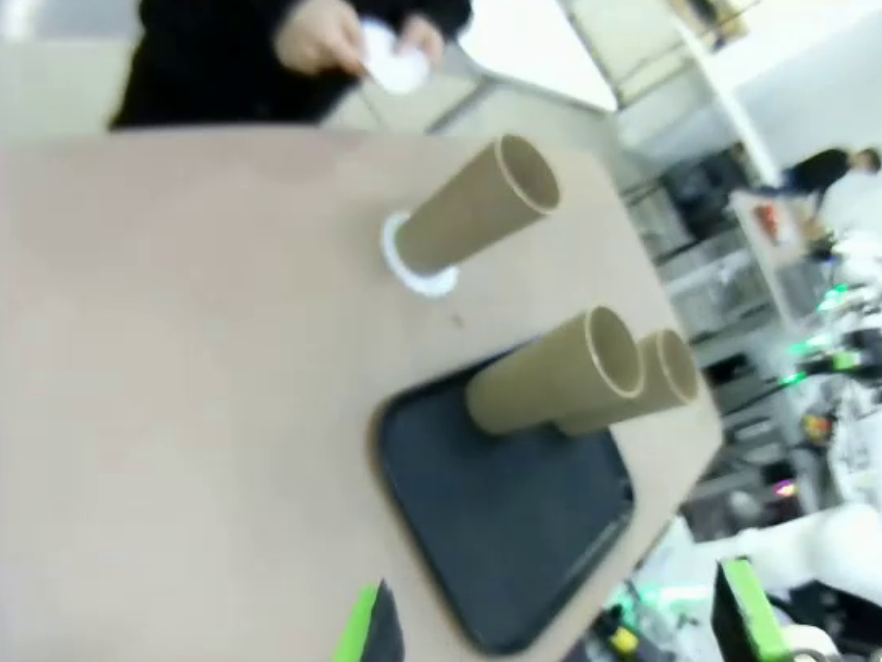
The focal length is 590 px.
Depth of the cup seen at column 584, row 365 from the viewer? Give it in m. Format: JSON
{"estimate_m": 0.480}
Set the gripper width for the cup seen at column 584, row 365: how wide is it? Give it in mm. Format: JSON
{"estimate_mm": 73}
